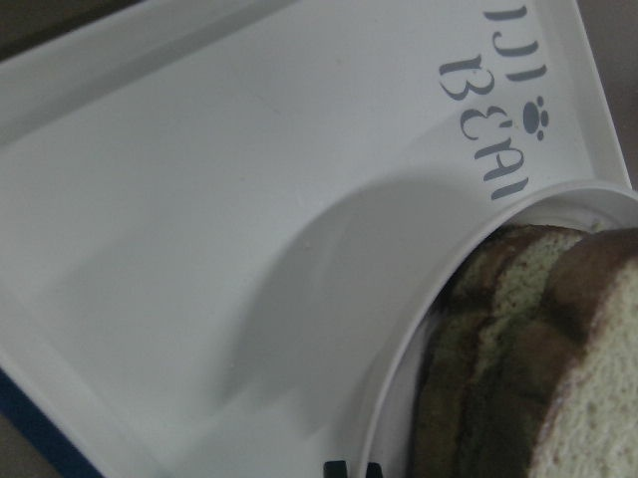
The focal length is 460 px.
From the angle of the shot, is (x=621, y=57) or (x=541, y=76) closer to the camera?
(x=541, y=76)

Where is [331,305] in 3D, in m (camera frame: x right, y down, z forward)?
(0.004, 0.023, 0.171)

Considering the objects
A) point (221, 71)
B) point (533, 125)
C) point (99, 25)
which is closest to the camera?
point (99, 25)

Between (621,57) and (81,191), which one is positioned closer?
(81,191)

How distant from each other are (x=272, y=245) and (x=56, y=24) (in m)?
0.088

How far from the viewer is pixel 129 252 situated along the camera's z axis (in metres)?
0.136

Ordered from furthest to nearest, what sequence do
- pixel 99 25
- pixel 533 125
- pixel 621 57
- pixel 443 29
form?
pixel 621 57
pixel 533 125
pixel 443 29
pixel 99 25

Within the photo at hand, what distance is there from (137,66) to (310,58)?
5.8 centimetres

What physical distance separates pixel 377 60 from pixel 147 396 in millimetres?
141

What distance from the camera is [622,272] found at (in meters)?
0.133

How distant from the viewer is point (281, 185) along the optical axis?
158 millimetres

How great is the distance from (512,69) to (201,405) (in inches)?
7.55

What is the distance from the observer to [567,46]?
0.227m

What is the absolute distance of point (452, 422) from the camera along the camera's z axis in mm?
138

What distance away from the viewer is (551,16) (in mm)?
220

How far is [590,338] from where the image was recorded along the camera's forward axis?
123 mm

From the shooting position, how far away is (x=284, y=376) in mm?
163

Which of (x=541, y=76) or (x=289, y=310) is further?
(x=541, y=76)

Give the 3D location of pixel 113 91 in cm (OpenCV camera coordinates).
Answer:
(-5.9, -4.3, 13.2)

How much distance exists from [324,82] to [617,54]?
0.622ft

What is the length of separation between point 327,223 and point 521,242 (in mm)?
66

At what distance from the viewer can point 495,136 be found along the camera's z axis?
207 millimetres

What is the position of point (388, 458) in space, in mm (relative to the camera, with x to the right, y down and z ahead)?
(23, 72, 154)
